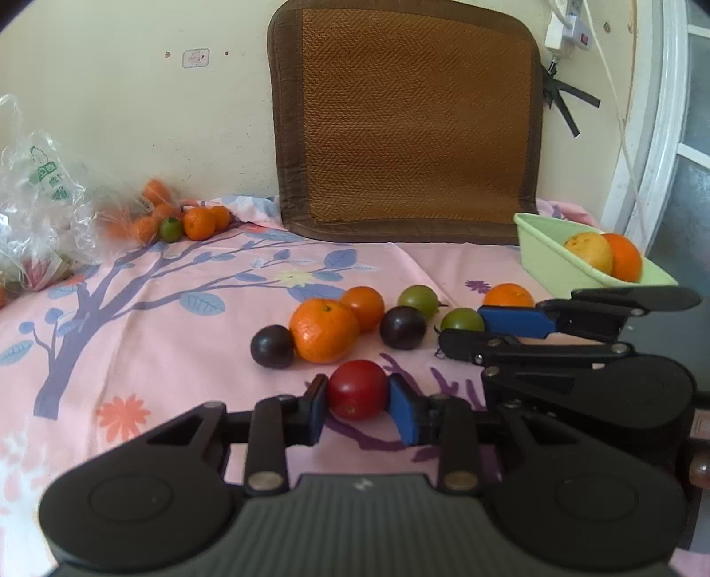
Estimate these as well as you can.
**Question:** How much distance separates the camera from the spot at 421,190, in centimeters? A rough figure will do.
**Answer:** About 43 centimeters.

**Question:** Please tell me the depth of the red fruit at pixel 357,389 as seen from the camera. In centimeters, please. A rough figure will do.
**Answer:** About 14 centimeters.

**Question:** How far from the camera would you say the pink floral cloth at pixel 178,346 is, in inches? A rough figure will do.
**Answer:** About 7 inches.

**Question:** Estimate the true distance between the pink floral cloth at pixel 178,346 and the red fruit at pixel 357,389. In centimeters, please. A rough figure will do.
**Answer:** About 12 centimeters.

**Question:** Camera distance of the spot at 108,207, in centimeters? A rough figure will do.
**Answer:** About 24 centimeters.

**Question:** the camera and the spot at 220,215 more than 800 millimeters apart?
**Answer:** No.

